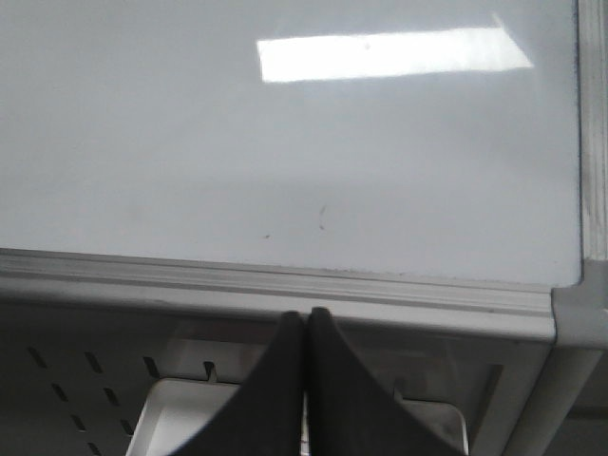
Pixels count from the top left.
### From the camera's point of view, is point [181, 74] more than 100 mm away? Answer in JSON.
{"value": true}

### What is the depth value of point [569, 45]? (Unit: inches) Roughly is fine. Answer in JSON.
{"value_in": 7}

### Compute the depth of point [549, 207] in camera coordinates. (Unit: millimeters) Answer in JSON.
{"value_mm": 178}

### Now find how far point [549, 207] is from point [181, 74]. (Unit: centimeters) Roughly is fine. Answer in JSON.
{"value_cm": 16}

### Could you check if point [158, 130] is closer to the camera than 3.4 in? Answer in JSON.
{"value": false}

